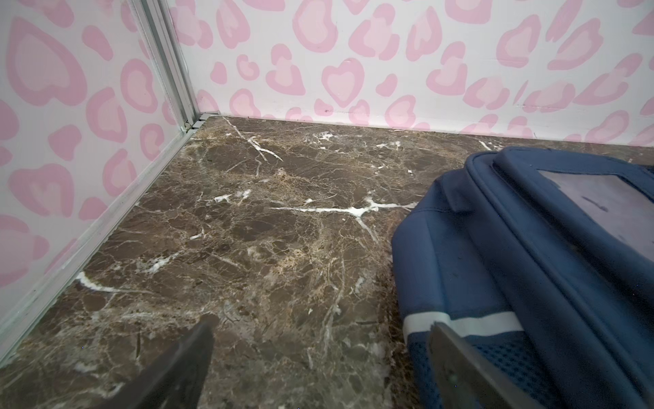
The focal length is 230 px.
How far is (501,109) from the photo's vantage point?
1.360ft

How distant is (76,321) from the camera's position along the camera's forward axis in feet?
0.59

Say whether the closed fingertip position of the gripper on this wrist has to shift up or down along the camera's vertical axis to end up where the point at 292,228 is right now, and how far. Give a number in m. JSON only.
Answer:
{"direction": "up", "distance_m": 0.026}

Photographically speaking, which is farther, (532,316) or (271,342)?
(271,342)

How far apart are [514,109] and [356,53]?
303 millimetres

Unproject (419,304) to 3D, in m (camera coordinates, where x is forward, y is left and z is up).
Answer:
(0.148, -0.066, -0.061)

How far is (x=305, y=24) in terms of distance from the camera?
0.35m

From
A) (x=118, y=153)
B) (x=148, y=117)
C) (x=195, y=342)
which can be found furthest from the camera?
(x=148, y=117)

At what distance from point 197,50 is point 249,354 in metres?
0.44

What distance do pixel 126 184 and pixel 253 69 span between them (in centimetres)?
26.7

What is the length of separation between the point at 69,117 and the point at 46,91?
1.15 inches

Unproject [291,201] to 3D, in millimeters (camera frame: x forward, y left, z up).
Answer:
(278, 33, 3)

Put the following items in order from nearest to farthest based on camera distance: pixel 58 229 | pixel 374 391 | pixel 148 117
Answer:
pixel 374 391 → pixel 58 229 → pixel 148 117

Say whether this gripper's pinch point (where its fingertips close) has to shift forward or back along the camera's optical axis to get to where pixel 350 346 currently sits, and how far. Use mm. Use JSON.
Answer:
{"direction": "forward", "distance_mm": 82}

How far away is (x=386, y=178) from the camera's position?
1.030 ft

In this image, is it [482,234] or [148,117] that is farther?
[148,117]

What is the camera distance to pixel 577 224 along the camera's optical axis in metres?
0.12

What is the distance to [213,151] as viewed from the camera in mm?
342

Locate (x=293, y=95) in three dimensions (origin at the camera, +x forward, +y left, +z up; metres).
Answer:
(0.426, 0.047, 0.188)

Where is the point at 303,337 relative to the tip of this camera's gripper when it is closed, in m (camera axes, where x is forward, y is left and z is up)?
(0.084, 0.011, -0.046)

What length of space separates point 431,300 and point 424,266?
0.02 m

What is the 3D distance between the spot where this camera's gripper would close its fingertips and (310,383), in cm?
9.3

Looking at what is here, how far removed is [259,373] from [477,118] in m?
0.50

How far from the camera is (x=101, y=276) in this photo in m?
0.21

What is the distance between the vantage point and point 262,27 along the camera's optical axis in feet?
1.18

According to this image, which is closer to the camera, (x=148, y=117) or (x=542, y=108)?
(x=148, y=117)

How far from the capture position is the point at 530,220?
137 mm
